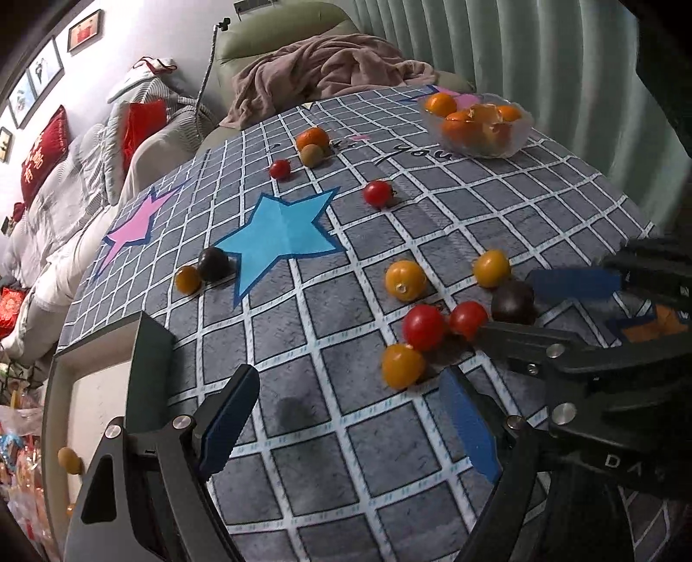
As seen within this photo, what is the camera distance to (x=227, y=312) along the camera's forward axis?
0.172 metres

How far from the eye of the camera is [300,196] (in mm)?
235

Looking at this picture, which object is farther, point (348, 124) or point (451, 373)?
point (348, 124)

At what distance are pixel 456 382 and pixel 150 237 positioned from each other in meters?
0.377

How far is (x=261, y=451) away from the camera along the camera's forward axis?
11.3cm

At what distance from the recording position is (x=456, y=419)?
91 mm

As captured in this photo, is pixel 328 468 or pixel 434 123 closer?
pixel 328 468

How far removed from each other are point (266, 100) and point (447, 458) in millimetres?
914

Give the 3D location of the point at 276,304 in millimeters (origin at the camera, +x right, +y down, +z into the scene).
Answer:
(-46, 5, 166)

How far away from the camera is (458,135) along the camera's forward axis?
204 mm

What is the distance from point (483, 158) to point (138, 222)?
0.505m

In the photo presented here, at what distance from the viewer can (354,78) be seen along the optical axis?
2.127 ft

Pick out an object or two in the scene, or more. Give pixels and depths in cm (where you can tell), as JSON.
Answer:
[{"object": "small yellow fruit", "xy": [68, 458]}, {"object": "dark box", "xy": [149, 345], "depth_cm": 14.1}, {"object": "grey checked tablecloth", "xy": [302, 431], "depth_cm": 11.7}, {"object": "glass bowl", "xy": [517, 142]}, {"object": "blue star", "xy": [280, 236], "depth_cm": 20.5}]

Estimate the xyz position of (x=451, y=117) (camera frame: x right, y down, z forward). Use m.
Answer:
(0.098, -0.171, 0.201)

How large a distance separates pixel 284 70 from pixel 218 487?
3.149 ft

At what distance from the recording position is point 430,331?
0.118 m

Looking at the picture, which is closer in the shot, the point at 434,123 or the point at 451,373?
the point at 451,373

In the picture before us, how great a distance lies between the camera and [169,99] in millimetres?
859
